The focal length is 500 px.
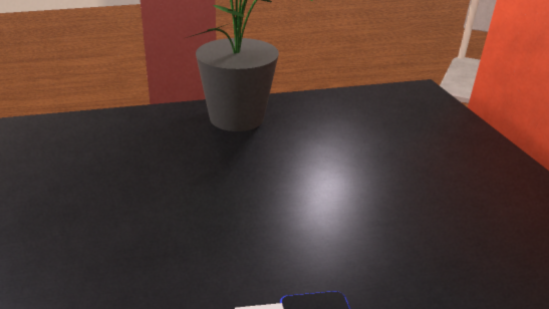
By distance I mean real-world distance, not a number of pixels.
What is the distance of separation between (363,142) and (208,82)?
0.921 feet

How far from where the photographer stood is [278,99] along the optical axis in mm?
988

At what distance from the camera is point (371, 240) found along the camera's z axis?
666 mm

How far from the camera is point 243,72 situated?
798mm

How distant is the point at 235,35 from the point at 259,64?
0.069 metres

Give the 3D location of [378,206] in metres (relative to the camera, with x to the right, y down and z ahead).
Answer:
(0.143, 0.071, 0.725)

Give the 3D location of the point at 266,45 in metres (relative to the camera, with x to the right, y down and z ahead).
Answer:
(-0.015, -0.193, 0.881)

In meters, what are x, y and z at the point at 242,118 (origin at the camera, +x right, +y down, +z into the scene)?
(-0.056, -0.063, 0.862)

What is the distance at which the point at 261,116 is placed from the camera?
890 millimetres

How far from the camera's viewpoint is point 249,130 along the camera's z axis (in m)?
0.883

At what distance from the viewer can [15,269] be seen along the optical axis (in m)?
0.581

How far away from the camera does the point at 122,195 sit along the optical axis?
28.05 inches

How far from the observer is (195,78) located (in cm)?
189.5

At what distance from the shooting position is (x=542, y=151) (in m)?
0.985
